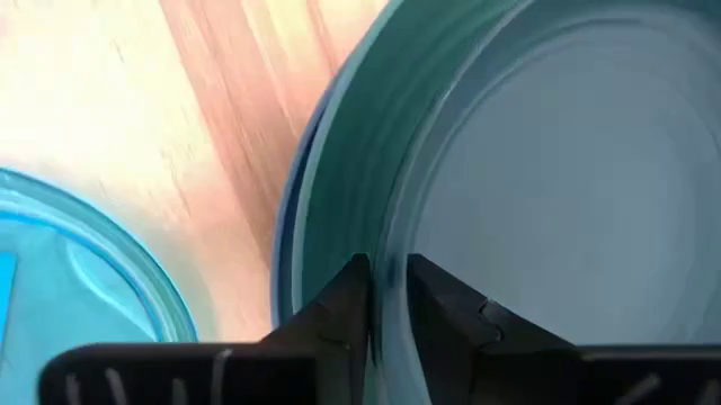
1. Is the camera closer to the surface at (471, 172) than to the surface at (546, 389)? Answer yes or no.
No.
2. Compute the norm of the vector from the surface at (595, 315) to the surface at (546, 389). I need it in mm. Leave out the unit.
156
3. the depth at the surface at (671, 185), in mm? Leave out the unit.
167
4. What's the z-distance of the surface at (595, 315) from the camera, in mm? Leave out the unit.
168
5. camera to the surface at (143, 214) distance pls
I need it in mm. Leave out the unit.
144
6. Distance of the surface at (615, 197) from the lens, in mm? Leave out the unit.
164
